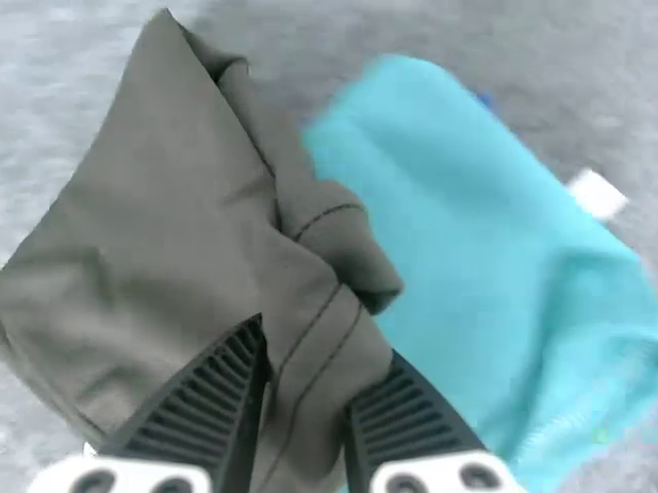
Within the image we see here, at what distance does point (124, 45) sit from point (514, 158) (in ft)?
0.59

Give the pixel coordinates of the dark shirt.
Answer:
(154, 258)

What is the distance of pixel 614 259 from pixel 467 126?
0.07 metres

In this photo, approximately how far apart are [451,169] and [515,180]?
0.074 feet

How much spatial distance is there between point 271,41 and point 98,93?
0.09 meters

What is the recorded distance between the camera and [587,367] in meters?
0.16

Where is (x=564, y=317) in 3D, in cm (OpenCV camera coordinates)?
(7.8, 2.4, 16.0)

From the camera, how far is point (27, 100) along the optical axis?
0.22m

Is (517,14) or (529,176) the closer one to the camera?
(529,176)

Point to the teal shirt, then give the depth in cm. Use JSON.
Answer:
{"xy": [495, 258], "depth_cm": 17.0}

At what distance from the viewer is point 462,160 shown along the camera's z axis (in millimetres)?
169

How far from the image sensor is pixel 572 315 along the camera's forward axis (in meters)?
0.16

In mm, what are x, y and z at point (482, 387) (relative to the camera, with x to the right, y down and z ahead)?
(53, 52, 171)

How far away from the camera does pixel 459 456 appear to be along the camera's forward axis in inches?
3.03

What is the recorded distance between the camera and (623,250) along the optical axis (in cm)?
15.8

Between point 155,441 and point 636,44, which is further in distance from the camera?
point 636,44

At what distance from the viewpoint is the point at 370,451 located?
0.08 m

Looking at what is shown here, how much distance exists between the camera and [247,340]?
116 mm

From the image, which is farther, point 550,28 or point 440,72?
point 550,28
